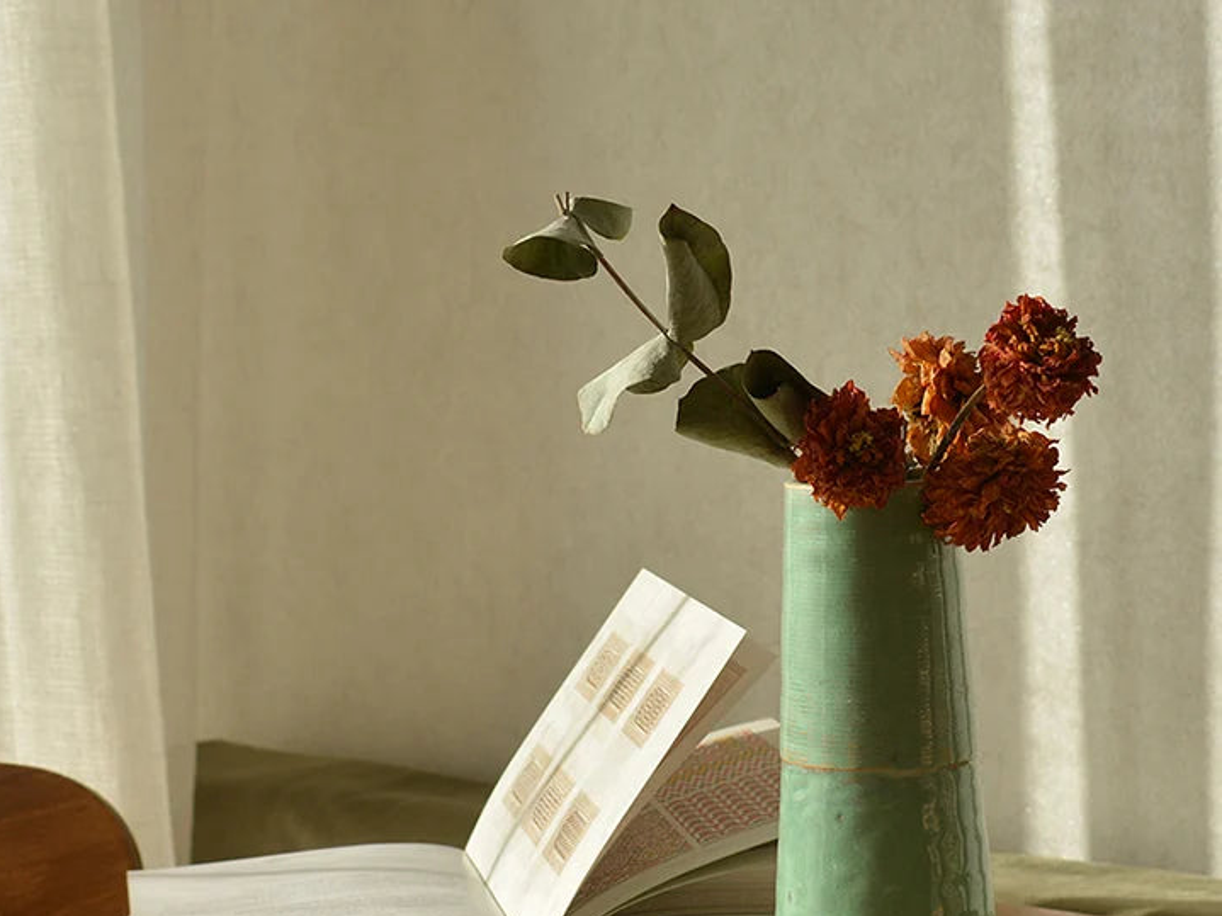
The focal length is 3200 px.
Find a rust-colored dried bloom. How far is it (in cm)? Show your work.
Pixel: (993, 486)
Edge pixels: (925, 524), (1056, 451)
Span in the image = √((1056 − 925)² + (524 − 451)²) = 150 px
Real span ≈ 4.9 cm
Distance from the camera = focal length × real span ÷ span in the image = 3200 × 4.9 ÷ 150 = 104.5 cm
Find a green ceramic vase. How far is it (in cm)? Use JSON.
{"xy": [877, 821], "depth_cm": 106.6}
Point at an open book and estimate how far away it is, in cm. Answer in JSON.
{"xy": [488, 913], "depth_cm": 122.8}
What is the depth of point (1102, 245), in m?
1.724
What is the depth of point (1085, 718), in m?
1.794
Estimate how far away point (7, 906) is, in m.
1.512
